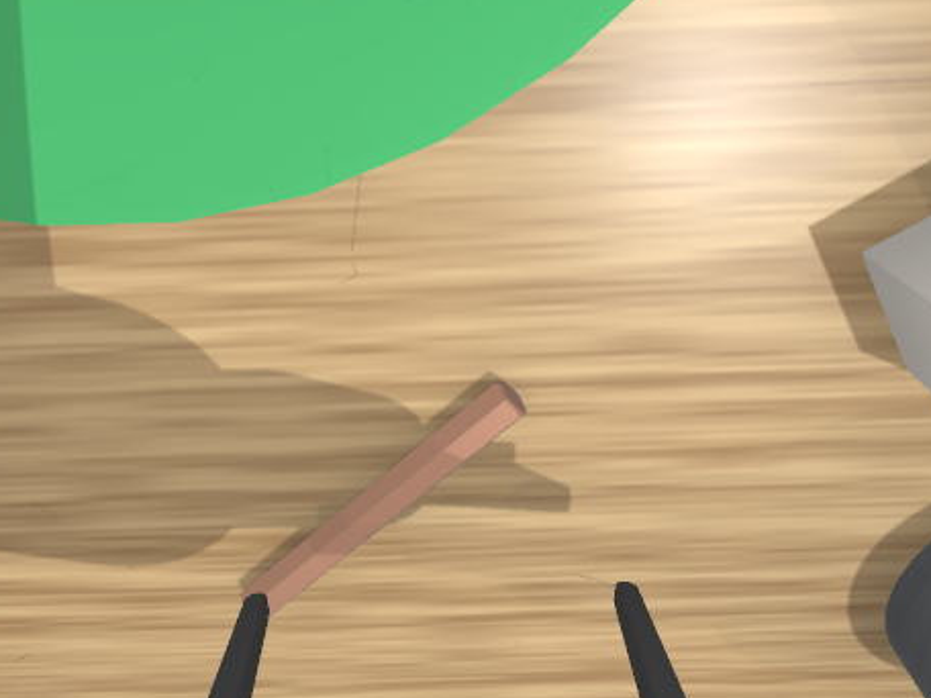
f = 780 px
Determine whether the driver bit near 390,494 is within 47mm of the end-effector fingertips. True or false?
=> True
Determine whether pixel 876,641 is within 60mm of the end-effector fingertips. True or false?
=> False
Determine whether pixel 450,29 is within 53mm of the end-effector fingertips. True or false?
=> False
